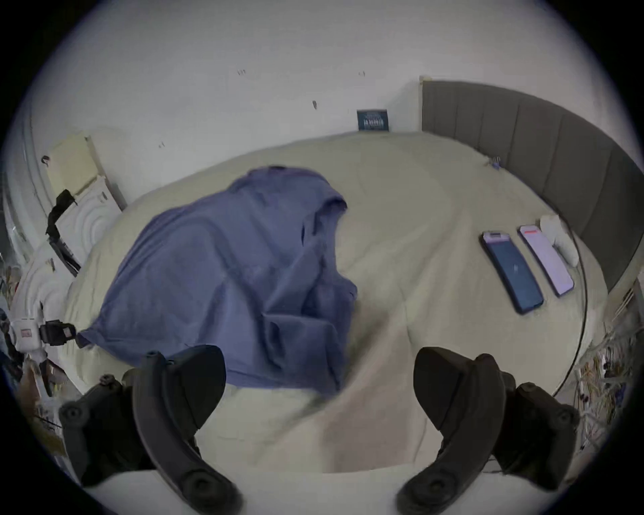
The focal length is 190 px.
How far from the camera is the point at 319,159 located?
562 millimetres

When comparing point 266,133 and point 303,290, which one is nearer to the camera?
point 303,290

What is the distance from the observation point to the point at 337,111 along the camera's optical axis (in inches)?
32.50

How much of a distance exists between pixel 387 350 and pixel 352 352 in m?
0.04

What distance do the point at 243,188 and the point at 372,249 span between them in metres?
0.34

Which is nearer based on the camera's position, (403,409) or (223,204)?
(403,409)

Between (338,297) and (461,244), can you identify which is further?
(461,244)

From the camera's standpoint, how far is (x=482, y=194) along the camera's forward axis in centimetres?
30.8

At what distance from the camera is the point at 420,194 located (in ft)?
1.11

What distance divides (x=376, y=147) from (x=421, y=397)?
689mm

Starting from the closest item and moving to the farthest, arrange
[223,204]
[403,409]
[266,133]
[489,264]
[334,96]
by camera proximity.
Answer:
[403,409]
[489,264]
[223,204]
[334,96]
[266,133]

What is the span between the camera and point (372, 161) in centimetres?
48.3

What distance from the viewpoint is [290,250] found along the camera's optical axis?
275 mm

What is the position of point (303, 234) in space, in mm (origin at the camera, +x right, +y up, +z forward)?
(-28, 36, 288)

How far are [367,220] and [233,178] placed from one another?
52.1cm

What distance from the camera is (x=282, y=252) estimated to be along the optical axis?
0.907 feet

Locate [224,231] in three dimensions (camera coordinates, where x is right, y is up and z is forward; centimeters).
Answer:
(-18.4, 4.9, 32.8)

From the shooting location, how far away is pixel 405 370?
0.16 metres

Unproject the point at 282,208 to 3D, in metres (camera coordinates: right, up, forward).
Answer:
(-0.072, 0.092, 0.340)

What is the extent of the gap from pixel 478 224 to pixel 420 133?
2.336 feet

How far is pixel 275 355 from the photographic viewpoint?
6.69 inches

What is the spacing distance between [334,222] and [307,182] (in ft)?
0.41

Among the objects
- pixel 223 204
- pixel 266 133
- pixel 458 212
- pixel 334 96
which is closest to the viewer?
pixel 458 212
